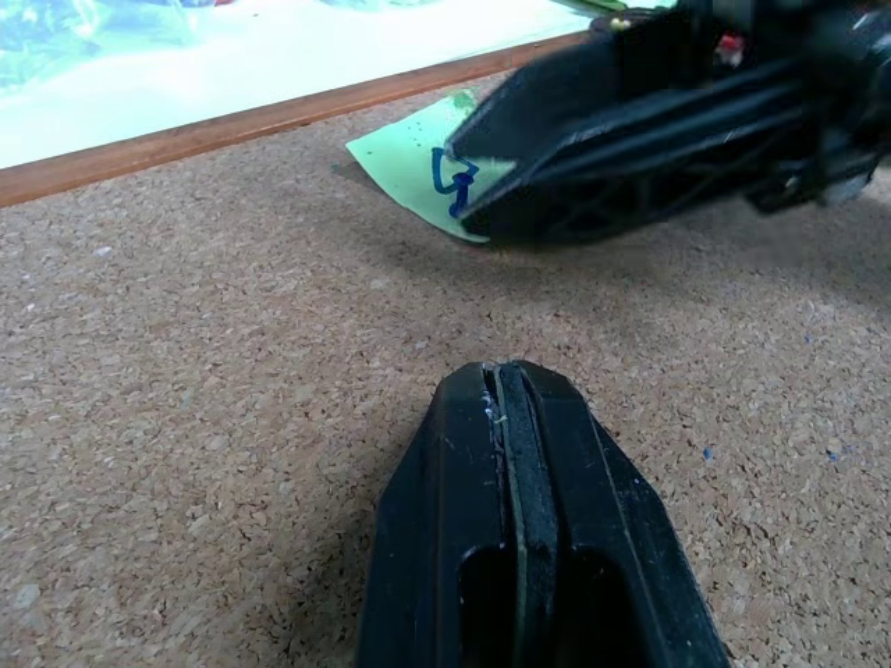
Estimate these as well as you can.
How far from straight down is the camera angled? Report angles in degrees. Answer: 46
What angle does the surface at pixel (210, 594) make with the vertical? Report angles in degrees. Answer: 90
